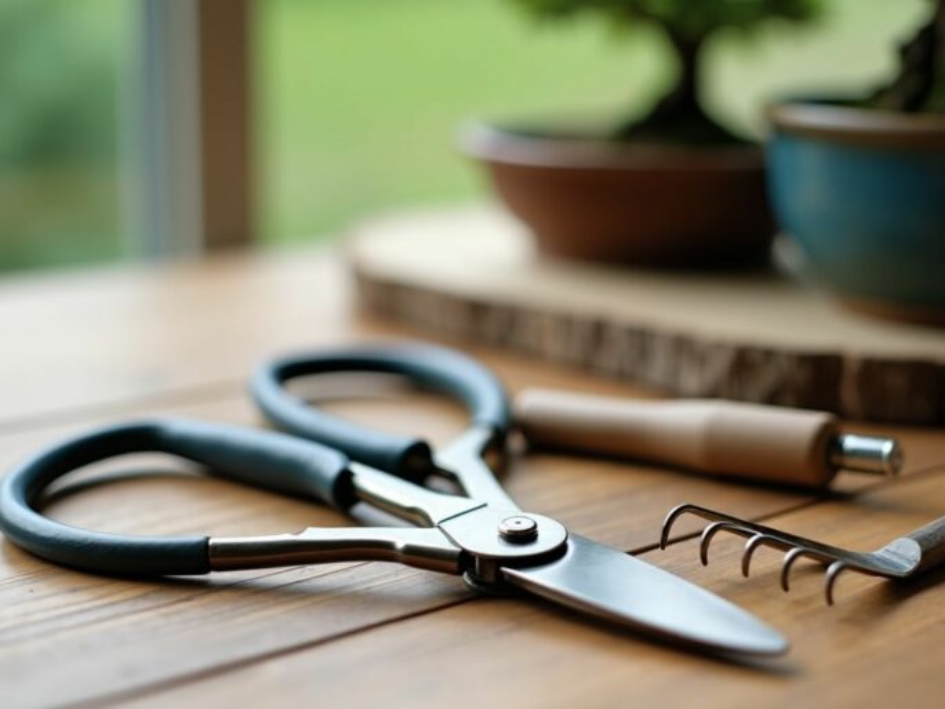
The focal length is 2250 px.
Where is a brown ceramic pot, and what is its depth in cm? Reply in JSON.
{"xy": [632, 197], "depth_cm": 91.7}
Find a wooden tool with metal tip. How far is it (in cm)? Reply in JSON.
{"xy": [707, 436], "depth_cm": 71.7}
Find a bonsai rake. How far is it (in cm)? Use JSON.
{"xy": [933, 533], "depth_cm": 65.1}
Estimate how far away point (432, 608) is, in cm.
62.6
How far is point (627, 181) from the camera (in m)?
0.91
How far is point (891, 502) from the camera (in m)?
0.71
